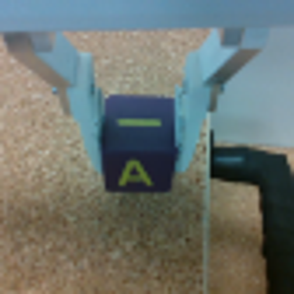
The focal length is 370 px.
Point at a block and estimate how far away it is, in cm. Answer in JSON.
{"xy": [138, 152], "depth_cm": 18.9}
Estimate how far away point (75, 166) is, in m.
0.232
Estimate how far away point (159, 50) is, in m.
0.315
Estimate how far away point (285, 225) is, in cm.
26.9
